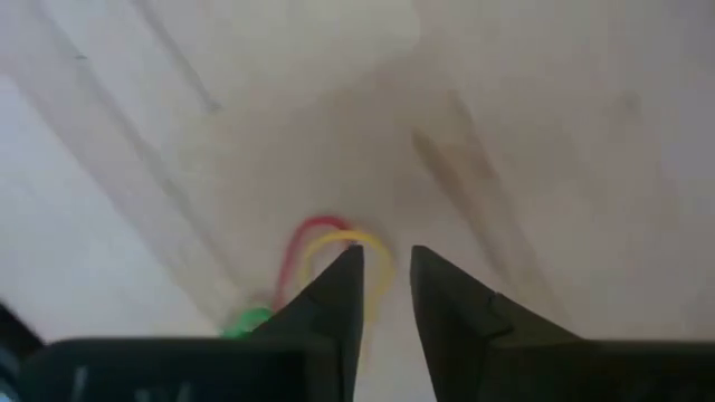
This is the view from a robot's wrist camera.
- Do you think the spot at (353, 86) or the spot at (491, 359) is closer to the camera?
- the spot at (491, 359)
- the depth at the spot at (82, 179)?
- about 4.9 in
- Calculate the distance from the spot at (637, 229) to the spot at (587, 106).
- about 1.9 in
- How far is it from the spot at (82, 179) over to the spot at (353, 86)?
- about 3.8 in
